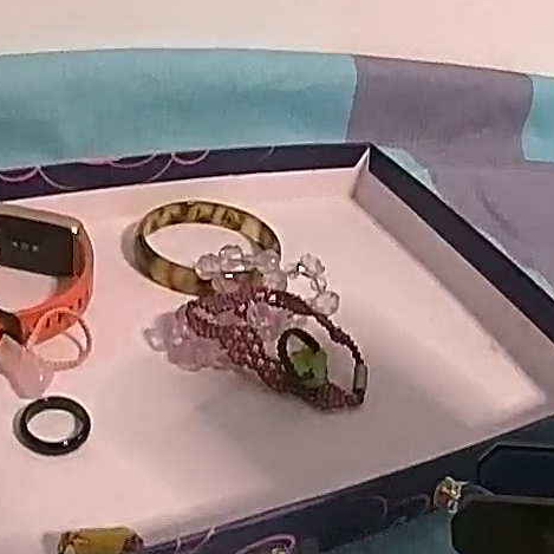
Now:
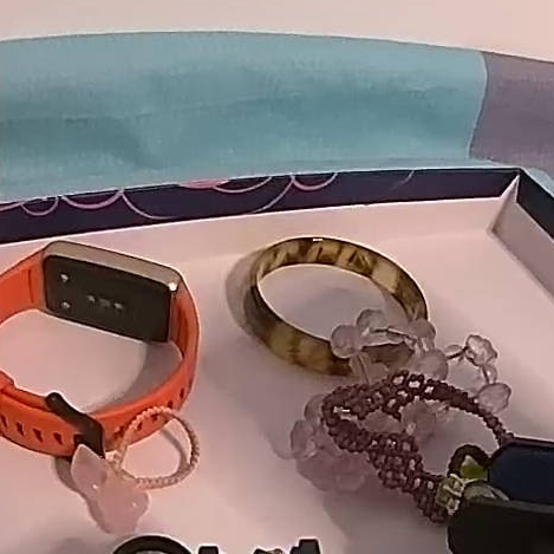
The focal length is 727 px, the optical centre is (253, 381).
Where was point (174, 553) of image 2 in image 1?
[72, 410]
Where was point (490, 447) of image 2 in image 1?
[323, 337]
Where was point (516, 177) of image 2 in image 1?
[367, 151]
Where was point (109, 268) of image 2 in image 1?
[27, 220]
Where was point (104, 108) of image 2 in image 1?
[30, 113]
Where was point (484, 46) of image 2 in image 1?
[355, 50]
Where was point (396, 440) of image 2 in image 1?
[242, 331]
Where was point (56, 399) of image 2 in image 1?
out of view
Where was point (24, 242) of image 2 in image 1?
out of view
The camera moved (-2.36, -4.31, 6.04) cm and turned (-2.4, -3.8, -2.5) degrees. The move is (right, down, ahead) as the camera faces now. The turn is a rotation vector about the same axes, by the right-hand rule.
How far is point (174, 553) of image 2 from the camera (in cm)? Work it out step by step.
In image 1: (72, 410)
Lens distortion: small
Corrected for the turn = (72, 410) rotated by (2.4, 3.8, 2.5) degrees = (122, 373)
Shift in y = 373 - 553 = -180 px
Pixels from centre = 373 - 381 = -8 px
Depth = (focal length * move down - pixels from centre * move ahead) / shift = (727 * (-4.31) - (-8) * 6.04) / (-180) = (-3133.37 - (-48.32)) / (-180) = -3085.05 / (-180) = 17.1 cm
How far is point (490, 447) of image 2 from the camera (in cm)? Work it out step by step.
In image 1: (323, 337)
Lens distortion: too large to triangulate
Estimated depth: about 19.4 cm
